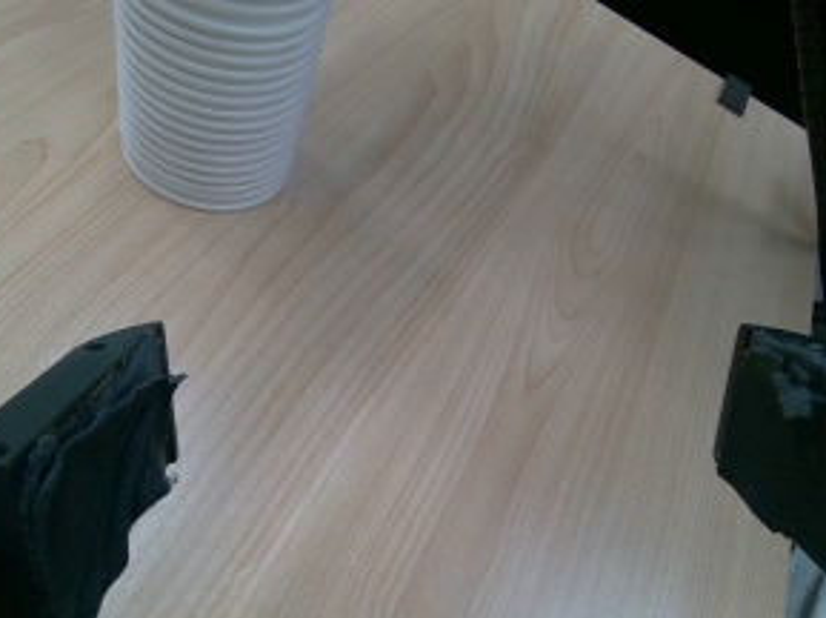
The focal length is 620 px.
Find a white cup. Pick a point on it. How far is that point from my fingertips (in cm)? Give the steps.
Where the fingertips would meet: at (435, 384), depth: about 11.4 cm
White cup: at (215, 55), depth: about 19.9 cm
Ahead = object depth - fingertip depth = 19.9 - 11.4 = 8.5 cm
Right of the fingertips: about -6.3 cm
Down from the fingertips: about -10.0 cm
Distance = sqrt(ahead^2 + right^2 + down^2) = sqrt(8.5^2 + (-6.3)^2 + (-10.0)^2) = 14.6 cm
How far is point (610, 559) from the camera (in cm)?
22.8
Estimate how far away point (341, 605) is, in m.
0.193
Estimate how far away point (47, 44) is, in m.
0.280
